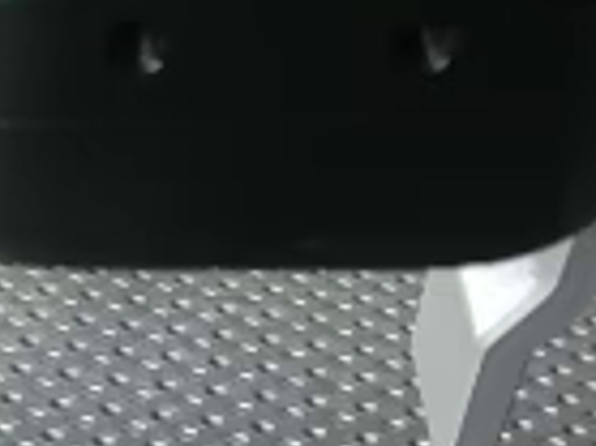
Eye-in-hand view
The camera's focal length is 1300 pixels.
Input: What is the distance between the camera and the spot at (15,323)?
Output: approximately 21.4 in
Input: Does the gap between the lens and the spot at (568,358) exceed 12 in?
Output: yes
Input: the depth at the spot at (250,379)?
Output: approximately 20.8 in
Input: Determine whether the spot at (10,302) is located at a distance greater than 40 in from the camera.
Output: no
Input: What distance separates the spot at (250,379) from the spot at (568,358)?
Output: approximately 5.4 in
